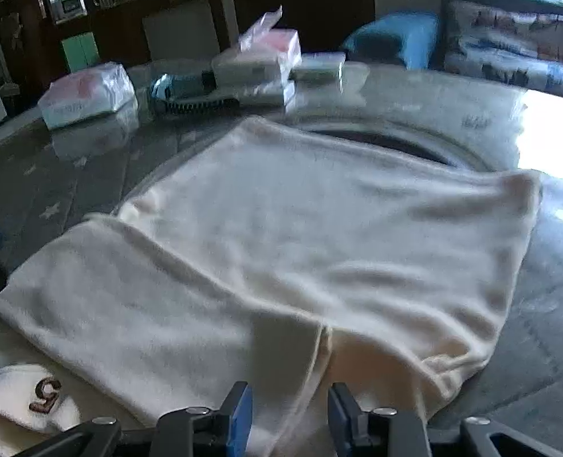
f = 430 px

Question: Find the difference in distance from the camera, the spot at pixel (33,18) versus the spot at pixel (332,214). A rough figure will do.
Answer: Approximately 300 cm.

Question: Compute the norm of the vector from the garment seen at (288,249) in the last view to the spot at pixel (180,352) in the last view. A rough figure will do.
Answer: Best guess: 11 cm.

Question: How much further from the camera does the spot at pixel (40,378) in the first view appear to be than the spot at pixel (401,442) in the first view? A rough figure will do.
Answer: Depth difference is 12 cm.

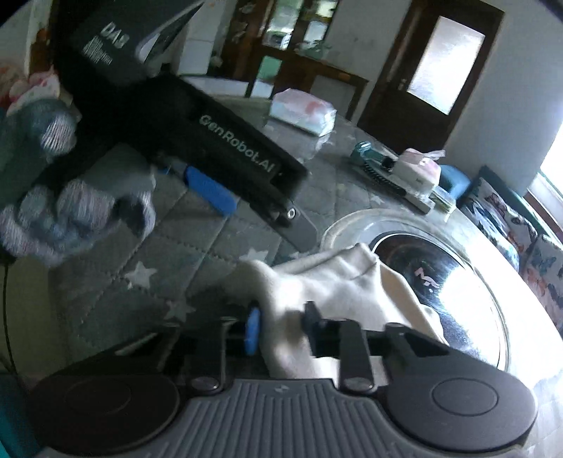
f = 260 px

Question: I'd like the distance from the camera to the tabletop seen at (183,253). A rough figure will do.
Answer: The tabletop seen at (183,253) sits about 20 cm away.

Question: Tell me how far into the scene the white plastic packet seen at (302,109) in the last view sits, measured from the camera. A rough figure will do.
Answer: 48 cm or so.

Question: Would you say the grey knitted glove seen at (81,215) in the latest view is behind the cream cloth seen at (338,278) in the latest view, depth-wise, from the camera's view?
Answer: no

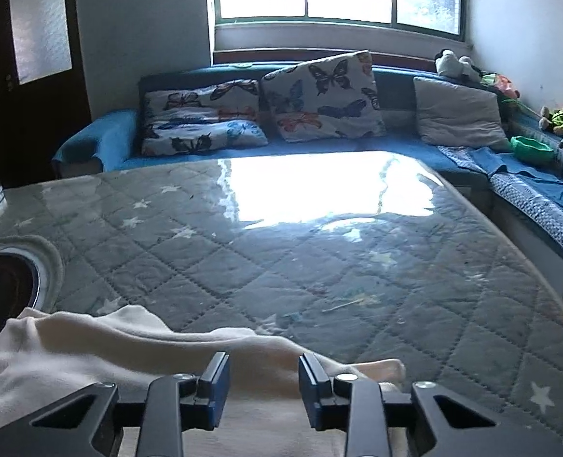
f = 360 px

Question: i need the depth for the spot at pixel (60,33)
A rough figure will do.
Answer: 190 cm, roughly.

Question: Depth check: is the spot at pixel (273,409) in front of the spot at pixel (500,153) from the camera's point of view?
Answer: yes

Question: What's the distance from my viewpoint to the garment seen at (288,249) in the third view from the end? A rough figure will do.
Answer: Close to 27 cm.

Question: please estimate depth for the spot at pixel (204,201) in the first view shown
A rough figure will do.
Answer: Maybe 34 cm.

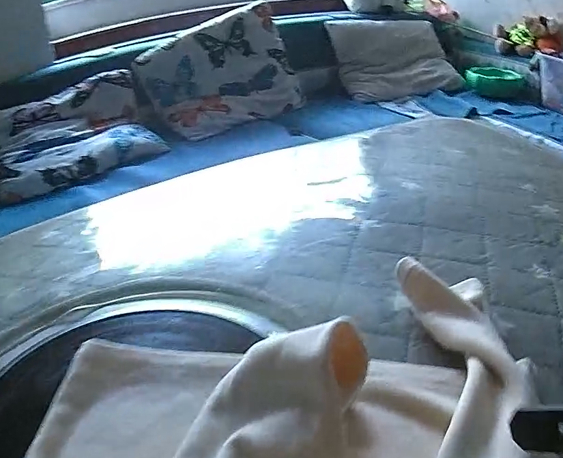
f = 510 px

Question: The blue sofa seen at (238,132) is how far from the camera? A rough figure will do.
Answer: Roughly 189 cm from the viewpoint.

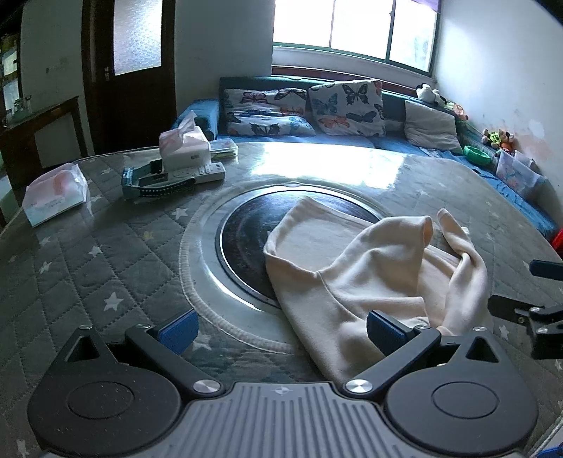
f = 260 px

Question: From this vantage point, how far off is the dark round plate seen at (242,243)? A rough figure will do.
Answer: 32 cm, roughly.

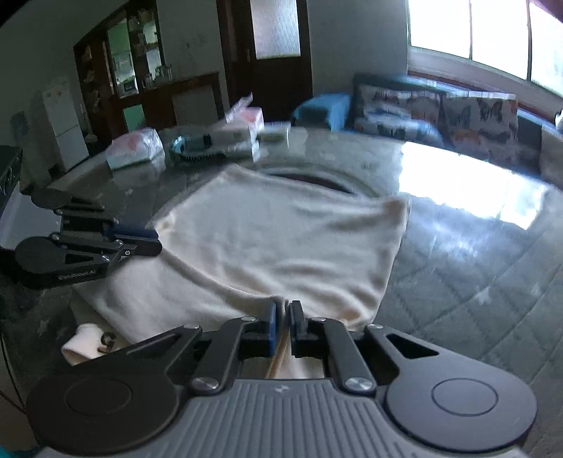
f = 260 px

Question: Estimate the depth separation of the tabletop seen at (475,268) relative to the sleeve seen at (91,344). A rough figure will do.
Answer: 6 cm more distance.

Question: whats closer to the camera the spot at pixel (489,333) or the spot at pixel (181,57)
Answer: The spot at pixel (489,333) is nearer the lens.

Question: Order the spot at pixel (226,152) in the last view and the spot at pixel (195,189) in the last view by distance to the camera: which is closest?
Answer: The spot at pixel (195,189) in the last view is the nearer one.

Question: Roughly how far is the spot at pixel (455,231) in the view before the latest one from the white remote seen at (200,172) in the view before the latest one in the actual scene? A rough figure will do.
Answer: My estimate is 42 cm.

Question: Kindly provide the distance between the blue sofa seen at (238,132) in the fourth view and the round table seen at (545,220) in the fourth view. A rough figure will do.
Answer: It's about 153 cm.

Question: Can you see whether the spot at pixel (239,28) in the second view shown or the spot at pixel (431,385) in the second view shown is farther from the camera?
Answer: The spot at pixel (239,28) in the second view shown is more distant.

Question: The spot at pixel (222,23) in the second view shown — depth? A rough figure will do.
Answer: Depth: 297 cm.

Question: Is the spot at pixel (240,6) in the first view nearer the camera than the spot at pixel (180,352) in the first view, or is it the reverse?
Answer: The spot at pixel (180,352) in the first view is closest.

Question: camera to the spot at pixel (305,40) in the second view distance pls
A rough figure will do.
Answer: Its depth is about 250 cm.

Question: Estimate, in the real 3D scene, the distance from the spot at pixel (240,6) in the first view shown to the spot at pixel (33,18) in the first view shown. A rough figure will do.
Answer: That's roughly 247 cm.

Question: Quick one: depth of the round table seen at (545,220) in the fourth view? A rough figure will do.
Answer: The round table seen at (545,220) in the fourth view sits about 46 cm away.

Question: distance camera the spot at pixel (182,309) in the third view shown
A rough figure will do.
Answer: Estimated at 26 cm.

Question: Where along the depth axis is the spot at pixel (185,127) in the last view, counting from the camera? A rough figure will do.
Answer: It's about 73 cm away.

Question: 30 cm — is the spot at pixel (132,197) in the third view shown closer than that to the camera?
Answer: no

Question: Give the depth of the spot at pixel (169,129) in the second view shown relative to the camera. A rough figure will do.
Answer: 9 cm from the camera.

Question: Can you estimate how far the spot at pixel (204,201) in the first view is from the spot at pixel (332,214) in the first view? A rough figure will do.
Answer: Somewhere around 10 cm.

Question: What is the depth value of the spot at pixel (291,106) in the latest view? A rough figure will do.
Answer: It's roughly 223 cm from the lens.

